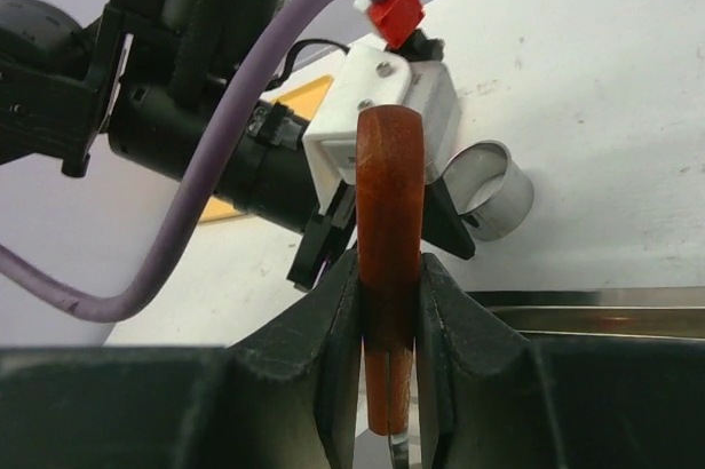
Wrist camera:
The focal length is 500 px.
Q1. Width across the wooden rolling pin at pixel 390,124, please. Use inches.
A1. 0.5 in

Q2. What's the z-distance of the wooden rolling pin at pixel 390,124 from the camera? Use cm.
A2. 10.0 cm

